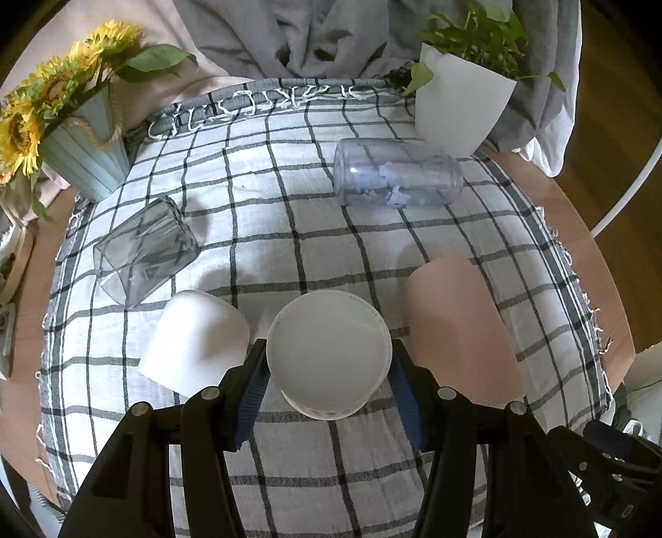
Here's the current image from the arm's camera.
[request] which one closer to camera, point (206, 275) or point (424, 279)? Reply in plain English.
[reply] Point (424, 279), it seems.
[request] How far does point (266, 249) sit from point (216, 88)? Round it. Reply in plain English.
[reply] approx 0.35 metres
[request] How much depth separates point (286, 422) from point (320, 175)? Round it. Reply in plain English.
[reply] Close to 0.11 metres.
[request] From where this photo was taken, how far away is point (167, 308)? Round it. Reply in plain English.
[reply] Point (167, 308) sits about 0.14 metres away.
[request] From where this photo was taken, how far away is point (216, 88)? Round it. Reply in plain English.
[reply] Point (216, 88) sits about 0.32 metres away.
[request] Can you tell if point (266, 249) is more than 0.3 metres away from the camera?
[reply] no
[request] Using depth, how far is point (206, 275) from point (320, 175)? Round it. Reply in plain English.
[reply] Around 0.16 metres.
